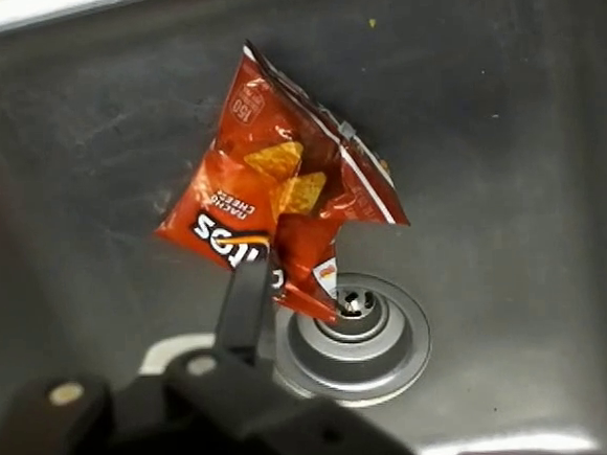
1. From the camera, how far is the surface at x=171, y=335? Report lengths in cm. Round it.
54 cm
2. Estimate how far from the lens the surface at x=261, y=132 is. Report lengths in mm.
410 mm
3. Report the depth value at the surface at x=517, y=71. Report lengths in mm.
425 mm
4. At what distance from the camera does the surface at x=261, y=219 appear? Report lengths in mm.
435 mm
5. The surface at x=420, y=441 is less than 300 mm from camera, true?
no
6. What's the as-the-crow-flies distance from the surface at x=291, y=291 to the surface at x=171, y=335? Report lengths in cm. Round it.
13 cm
